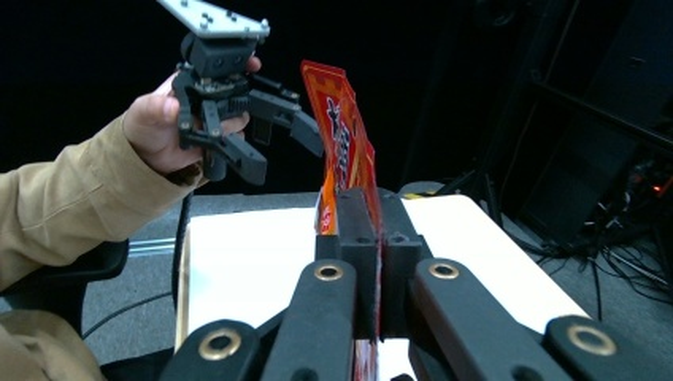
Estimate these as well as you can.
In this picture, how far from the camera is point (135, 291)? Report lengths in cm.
Roughly 120.4 cm.
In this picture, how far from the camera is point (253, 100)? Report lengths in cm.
Roughly 31.0 cm.
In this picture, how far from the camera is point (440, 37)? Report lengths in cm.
Roughly 127.4 cm.
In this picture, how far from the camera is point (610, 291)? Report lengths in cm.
Roughly 151.7 cm.
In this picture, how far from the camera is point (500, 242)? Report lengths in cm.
Roughly 64.5 cm.
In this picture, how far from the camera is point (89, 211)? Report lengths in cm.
Roughly 37.0 cm.
